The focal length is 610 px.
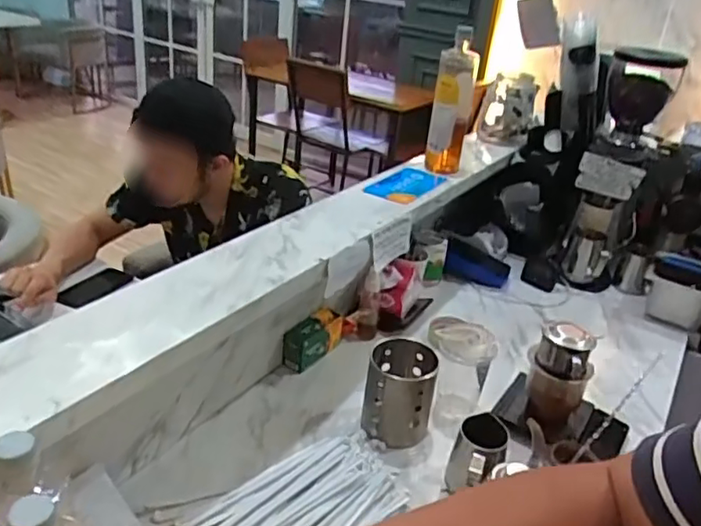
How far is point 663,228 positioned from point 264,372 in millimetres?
920

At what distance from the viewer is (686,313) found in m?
1.195

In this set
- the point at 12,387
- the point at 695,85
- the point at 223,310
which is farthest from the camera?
the point at 695,85

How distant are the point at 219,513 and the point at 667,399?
0.762m

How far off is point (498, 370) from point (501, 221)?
1.425 feet

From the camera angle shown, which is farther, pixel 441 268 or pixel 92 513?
pixel 441 268

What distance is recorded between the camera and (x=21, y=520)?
40.8 cm

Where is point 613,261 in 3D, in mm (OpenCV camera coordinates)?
(594, -4, 1366)

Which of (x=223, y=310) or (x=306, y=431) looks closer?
(x=223, y=310)

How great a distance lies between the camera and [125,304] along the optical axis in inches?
25.90

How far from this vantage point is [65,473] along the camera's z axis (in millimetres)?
686

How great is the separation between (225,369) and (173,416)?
9.0cm

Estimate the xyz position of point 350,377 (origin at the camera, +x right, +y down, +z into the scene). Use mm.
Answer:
(-1, 195, 1031)

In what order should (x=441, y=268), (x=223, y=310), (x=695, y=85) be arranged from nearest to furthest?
(x=223, y=310)
(x=441, y=268)
(x=695, y=85)

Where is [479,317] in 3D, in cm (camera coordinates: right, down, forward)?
(25.4, 10.7, 119.7)

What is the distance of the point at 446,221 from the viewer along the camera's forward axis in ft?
4.361

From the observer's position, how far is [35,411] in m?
0.511

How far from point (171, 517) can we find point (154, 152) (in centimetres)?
68.4

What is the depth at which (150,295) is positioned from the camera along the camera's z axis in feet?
2.202

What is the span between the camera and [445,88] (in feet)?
3.642

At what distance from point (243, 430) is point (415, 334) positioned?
1.341ft

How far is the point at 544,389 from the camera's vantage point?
35.29 inches

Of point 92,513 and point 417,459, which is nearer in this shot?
point 92,513
